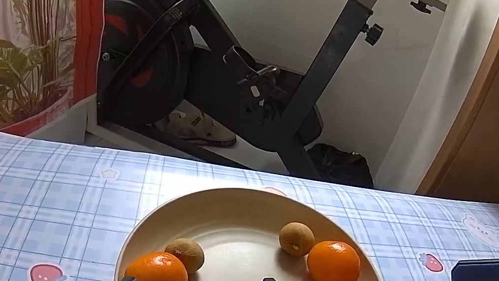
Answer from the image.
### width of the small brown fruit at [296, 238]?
2.8 cm

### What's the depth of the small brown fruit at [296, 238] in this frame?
28.0 cm

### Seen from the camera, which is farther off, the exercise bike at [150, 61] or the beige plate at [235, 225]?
The exercise bike

